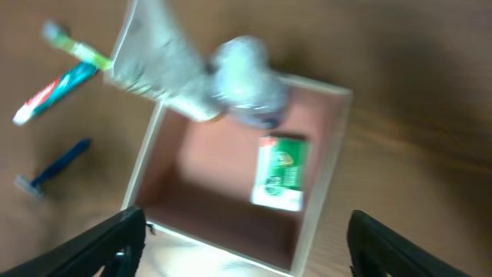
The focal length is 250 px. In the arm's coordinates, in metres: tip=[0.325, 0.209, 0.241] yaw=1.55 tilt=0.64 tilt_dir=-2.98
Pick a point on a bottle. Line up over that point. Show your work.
Bottle: pixel (250, 91)
Where the gripper would land: (268, 201)
Gap right in the image ≈ -0.011 m
Gap up in the image ≈ 0.103 m
Image right, in the arm's axes = (cos(yaw), sin(yaw)) = (cos(1.55), sin(1.55)) = (0.021, 1.000)
Image up, in the arm's axes = (-sin(yaw), cos(yaw)) = (-1.000, 0.021)
Move = gap right · image right + gap up · image up = -0.011 · (0.021, 1.000) + 0.103 · (-1.000, 0.021) = (-0.103, -0.009) m
New position = tip + move = (0.325, 0.209) + (-0.103, -0.009) = (0.222, 0.200) m
Distance to move = √((-0.103)² + (-0.009)²) = 0.103 m
Lined up before the move (within 0.02 m)? 0.103 ≥ 0.02, so no
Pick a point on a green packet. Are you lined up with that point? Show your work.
Green packet: pixel (277, 189)
Where the gripper would land: (268, 201)
Gap right in the image ≈ 0.012 m
Gap up in the image ≈ 0.014 m
Image right, in the arm's axes = (cos(yaw), sin(yaw)) = (cos(1.55), sin(1.55)) = (0.021, 1.000)
Image up, in the arm's axes = (-sin(yaw), cos(yaw)) = (-1.000, 0.021)
Move = gap right · image right + gap up · image up = 0.012 · (0.021, 1.000) + 0.014 · (-1.000, 0.021) = (-0.014, 0.012) m
New position = tip + move = (0.325, 0.209) + (-0.014, 0.012) = (0.311, 0.221) m
Distance to move = √((-0.014)² + 0.012²) = 0.018 m
Lined up (within 0.02 m)? 0.018 < 0.02, so yes
